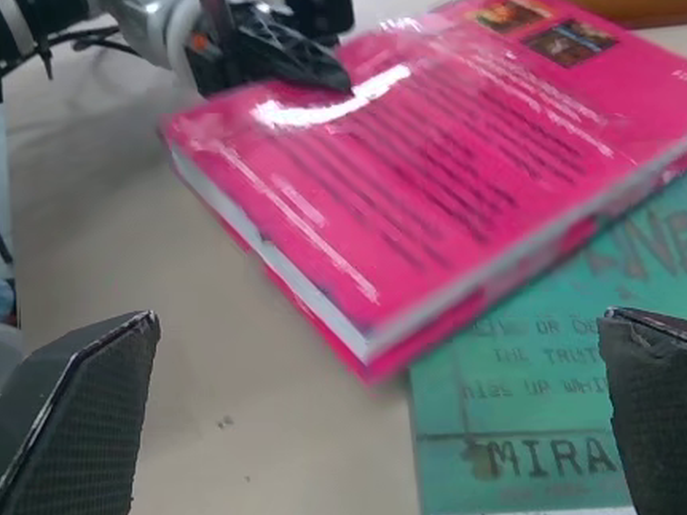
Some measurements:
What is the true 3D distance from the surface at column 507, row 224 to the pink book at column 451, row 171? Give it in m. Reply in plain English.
They're about 0.038 m apart.
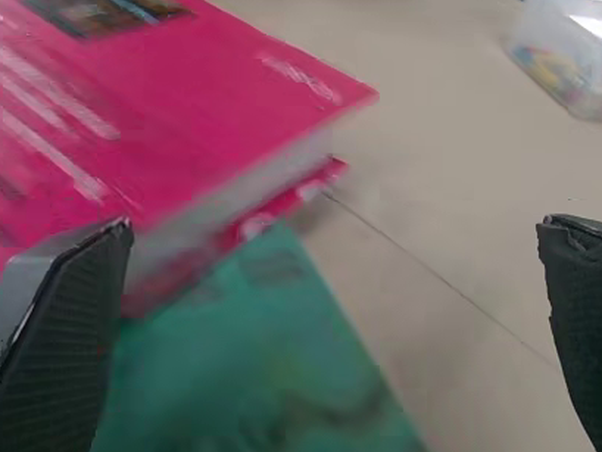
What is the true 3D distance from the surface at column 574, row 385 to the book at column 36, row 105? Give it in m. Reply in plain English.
They're about 0.143 m apart.
